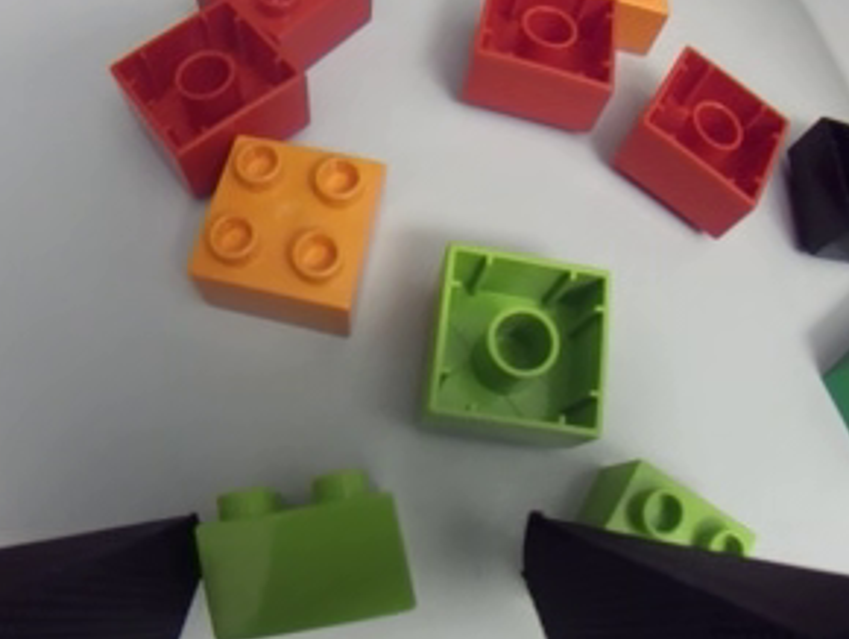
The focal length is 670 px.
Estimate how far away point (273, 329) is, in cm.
13.8
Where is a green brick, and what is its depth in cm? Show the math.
Pixel: (305, 561)
Edge pixels: (204, 574), (402, 536)
Size in the image = √((402 − 204)² + (574 − 536)²) = 202 px
Real size ≈ 3.1 cm
Distance = focal length × real size / size in the image = 670 × 3.1 / 202 = 10.3 cm
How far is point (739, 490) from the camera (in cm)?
13.2
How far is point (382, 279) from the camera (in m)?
0.141
